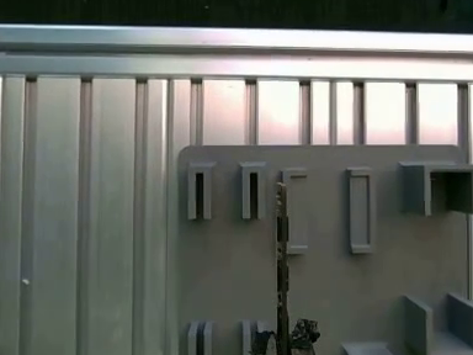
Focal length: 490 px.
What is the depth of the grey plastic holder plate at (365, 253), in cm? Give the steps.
True size ≈ 20.9 cm
Edges: (177, 262), (467, 274)
Apparent size = √((467 − 177)² + (274 − 262)²) = 290 px
Depth = focal length × true size / apparent size = 490 × 20.9 / 290 = 35.3 cm
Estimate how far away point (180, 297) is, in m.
0.341
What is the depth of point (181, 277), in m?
0.342
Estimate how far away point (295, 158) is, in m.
0.347
